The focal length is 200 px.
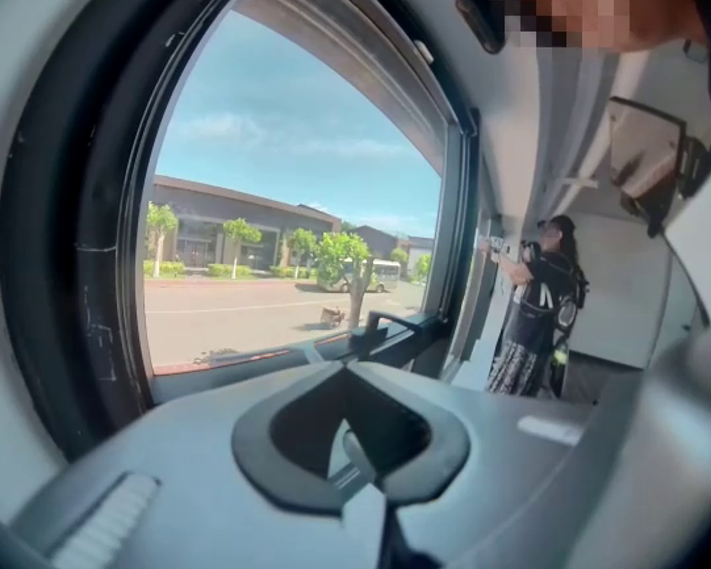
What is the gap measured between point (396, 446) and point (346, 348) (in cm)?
30.8

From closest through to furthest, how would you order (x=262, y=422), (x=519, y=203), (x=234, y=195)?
(x=262, y=422) → (x=234, y=195) → (x=519, y=203)

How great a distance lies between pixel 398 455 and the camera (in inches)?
2.92

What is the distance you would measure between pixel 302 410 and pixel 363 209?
0.460 metres

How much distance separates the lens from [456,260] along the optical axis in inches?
24.79

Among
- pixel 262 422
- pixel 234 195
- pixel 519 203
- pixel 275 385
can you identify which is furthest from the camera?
pixel 519 203

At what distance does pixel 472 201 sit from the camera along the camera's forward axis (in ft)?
1.948

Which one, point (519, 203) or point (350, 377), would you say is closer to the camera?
point (350, 377)

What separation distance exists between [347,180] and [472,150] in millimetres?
506

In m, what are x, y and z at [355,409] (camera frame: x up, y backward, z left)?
(-0.066, -0.097, -0.001)

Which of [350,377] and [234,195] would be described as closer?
[350,377]

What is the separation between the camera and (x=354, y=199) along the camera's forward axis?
1.452 feet

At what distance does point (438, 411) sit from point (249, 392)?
0.238 ft

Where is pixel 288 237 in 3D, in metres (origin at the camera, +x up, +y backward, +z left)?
(0.089, -0.355, 0.125)

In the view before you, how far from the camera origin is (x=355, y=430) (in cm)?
10.0

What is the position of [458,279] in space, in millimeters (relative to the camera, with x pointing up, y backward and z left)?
(15, -642, -345)

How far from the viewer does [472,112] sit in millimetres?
546

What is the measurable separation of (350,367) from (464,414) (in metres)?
0.056

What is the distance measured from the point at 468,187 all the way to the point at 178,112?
0.762m

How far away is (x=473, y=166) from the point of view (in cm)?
57.3

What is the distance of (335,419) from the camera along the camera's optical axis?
0.317 ft

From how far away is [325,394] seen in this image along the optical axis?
0.087 meters
